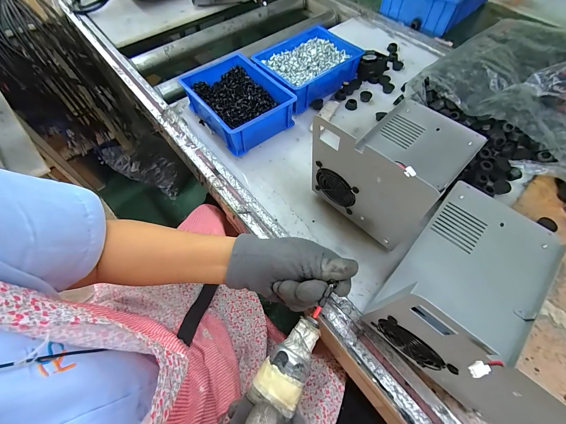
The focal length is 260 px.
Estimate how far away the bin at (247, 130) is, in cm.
51.8
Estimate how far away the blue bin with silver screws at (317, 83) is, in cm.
56.7
